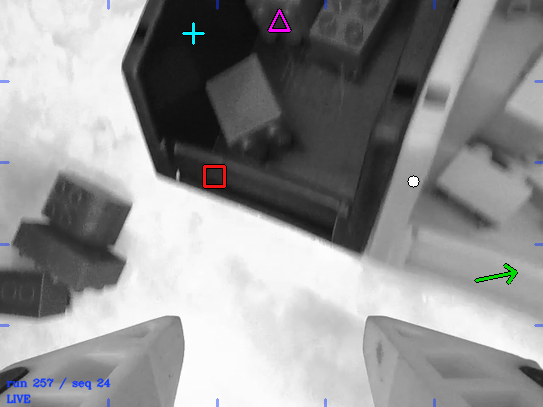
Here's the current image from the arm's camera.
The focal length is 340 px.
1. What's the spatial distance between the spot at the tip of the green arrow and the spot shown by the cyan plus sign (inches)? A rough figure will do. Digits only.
7
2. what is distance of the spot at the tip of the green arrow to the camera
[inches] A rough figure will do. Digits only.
5
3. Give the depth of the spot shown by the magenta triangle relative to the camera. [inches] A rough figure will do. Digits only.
7
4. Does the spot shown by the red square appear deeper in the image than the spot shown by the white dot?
yes
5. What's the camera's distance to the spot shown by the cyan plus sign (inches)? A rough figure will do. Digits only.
6
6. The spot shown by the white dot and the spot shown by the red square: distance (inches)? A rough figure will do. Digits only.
4
